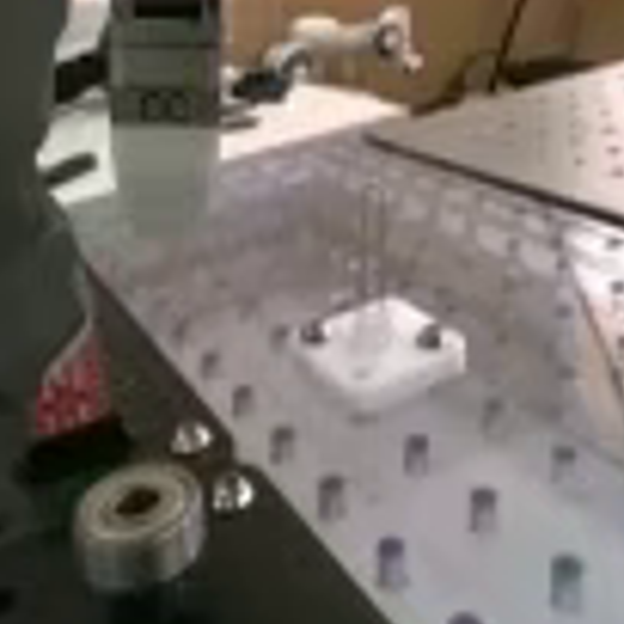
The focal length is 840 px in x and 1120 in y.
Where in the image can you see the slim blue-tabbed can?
There isn't a slim blue-tabbed can in this view.
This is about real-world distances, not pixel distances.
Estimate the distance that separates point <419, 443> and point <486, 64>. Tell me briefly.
~321 cm
